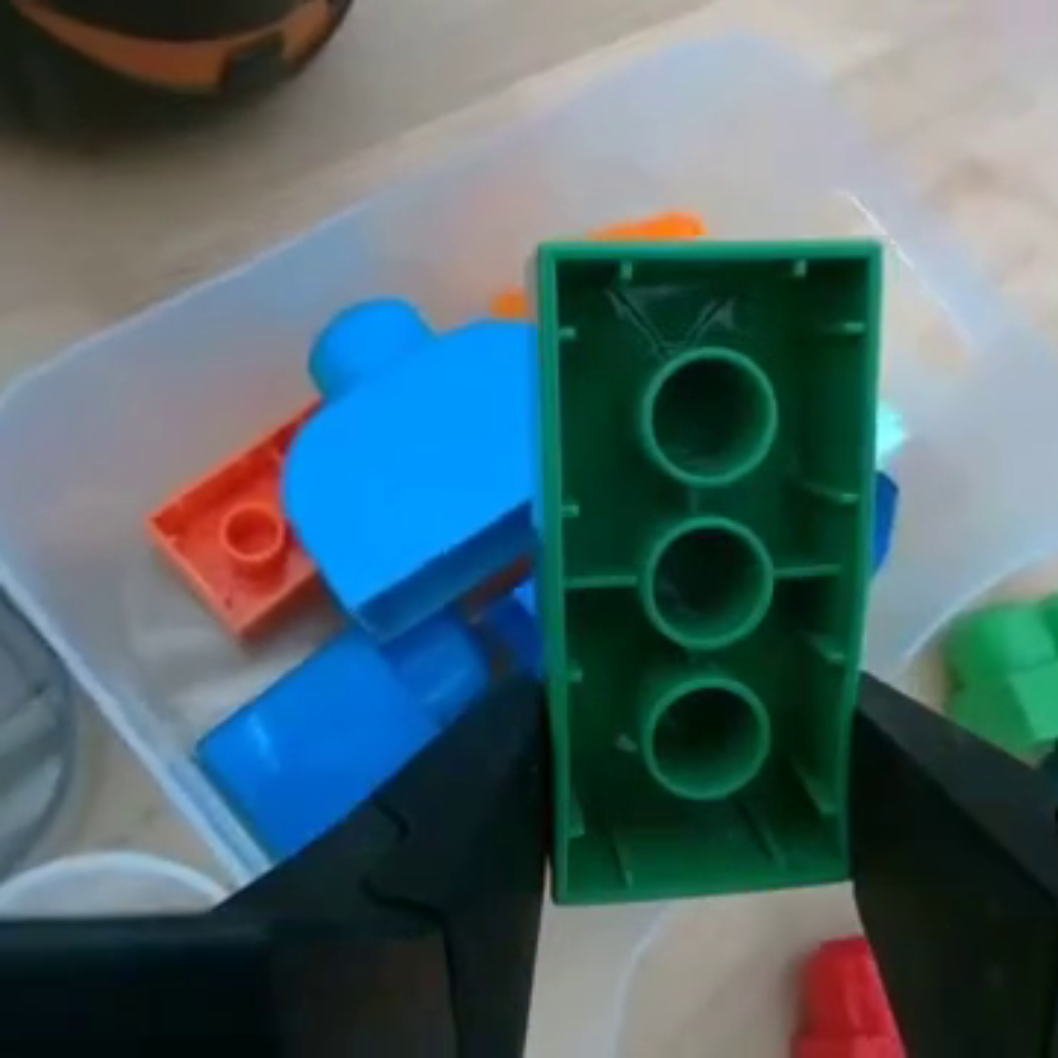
In a depth map from this camera where larger values mean farther, would the green block near column 648, row 692 have a smaller value than the blue block near column 412, row 465?
Yes
Suppose the blue block near column 412, row 465 were placed in the green block near column 648, row 692's spot. Would it appear larger in the camera image than it does now?
Yes
Would a coin placed midway between the blue block near column 412, row 465 and the green block near column 648, row 692 be on the left of the green block near column 648, row 692 in the photo?
Yes
To grab the blue block near column 412, row 465 from the side while staying clear of the green block near column 648, row 692, approach from its left or right side, camera's view?
Left
With y measured upward from the image's bottom edge, which of the blue block near column 412, row 465 or the green block near column 648, row 692 comes first when sorting by y ascending?
The green block
